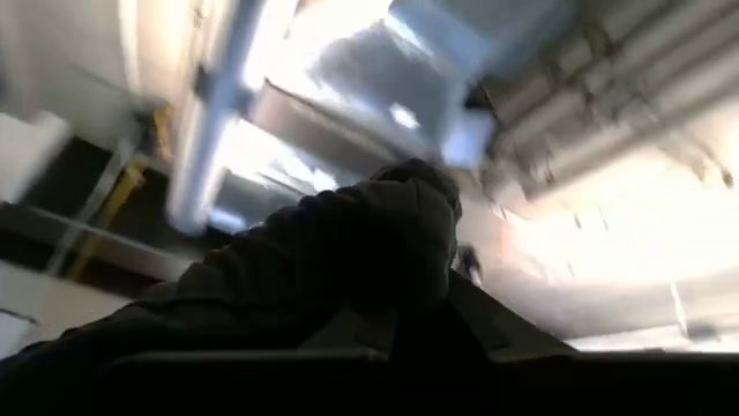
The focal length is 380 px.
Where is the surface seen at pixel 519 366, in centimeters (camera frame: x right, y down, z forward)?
(1.9, 2.0, 4.8)

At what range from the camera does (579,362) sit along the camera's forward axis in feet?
0.122

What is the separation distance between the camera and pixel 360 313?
70 mm

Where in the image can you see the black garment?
[381, 250]

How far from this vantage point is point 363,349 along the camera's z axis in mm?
58

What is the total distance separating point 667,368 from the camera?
0.112 ft

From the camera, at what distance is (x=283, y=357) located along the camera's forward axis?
1.39 inches

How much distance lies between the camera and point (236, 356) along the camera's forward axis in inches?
1.41

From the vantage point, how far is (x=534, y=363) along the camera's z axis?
45mm

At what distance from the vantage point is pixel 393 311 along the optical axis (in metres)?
0.073
